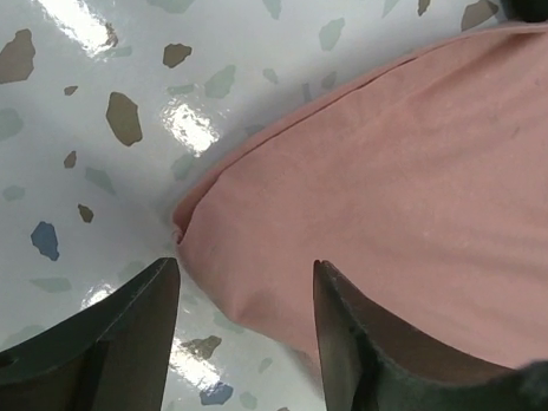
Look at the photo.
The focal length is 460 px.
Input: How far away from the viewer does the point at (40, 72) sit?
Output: I'd estimate 6.5 in.
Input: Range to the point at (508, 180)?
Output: Estimated at 10.4 in.
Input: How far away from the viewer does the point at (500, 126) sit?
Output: The point at (500, 126) sits about 10.0 in away.
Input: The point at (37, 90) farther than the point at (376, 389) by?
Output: Roughly 3.8 in farther from the camera.
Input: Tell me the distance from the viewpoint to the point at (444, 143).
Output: Around 9.5 in.
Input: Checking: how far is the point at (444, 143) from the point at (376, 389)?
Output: About 7.8 in apart.
